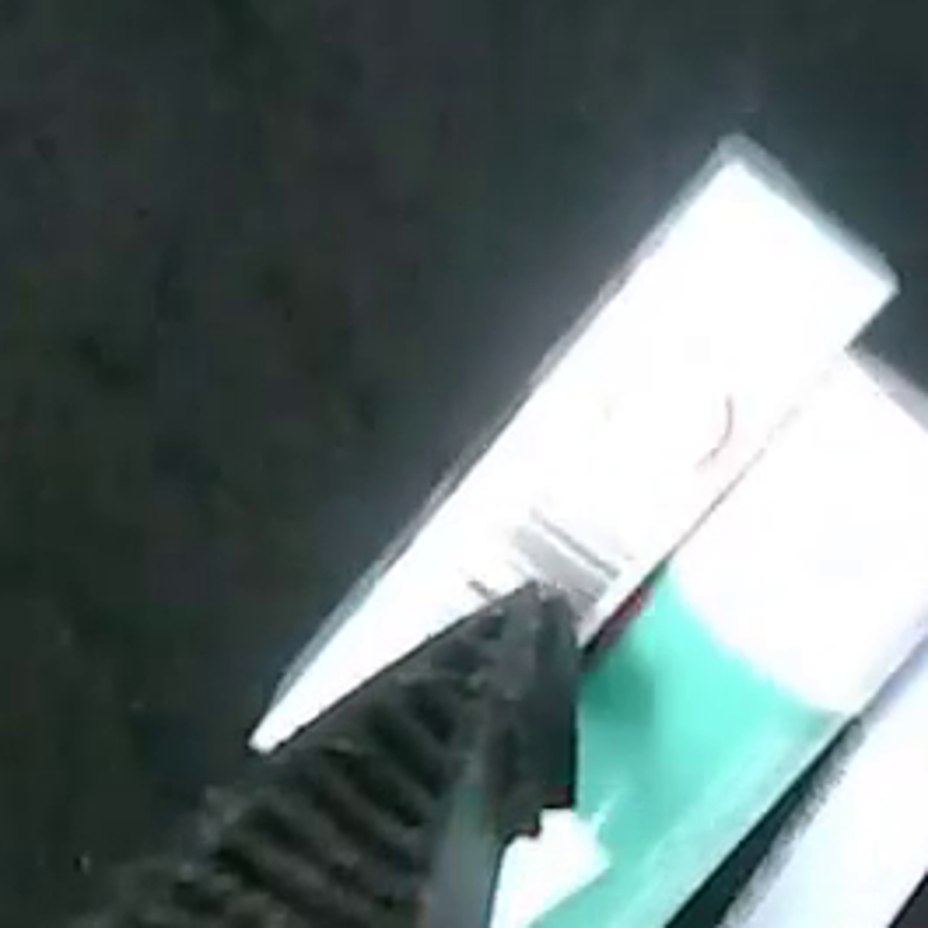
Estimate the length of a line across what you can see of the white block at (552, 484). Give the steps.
True size ≈ 1.7 cm
Endpoints: (493, 435), (654, 570)
Apparent size = √((654 − 493)² + (570 − 435)²) = 210 px
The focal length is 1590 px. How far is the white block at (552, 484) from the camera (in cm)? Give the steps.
Distance = focal length × true size / apparent size = 1590 × 1.7 / 210 = 12.9 cm
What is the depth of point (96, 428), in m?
0.136
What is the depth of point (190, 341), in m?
0.133
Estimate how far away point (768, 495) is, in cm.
12.3
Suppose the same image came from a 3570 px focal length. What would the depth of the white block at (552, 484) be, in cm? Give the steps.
Distance = focal length × true size / apparent size = 3570 × 1.7 / 210 = 28.9 cm
